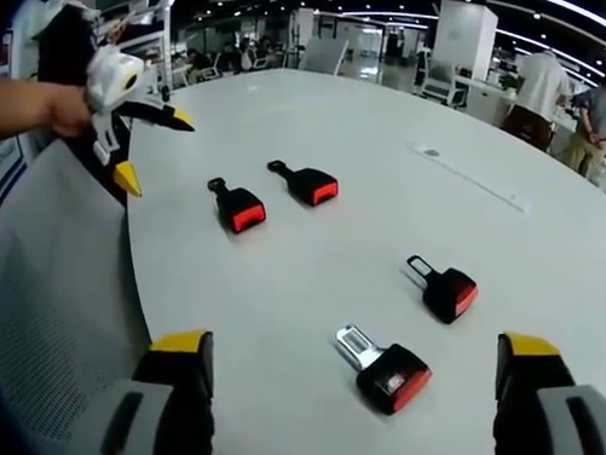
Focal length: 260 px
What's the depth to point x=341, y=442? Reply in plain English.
I'd estimate 14.6 centimetres.
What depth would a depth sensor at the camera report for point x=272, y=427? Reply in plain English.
Its depth is about 15.9 centimetres.
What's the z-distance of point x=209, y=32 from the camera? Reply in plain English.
I'd say 490.3 centimetres.
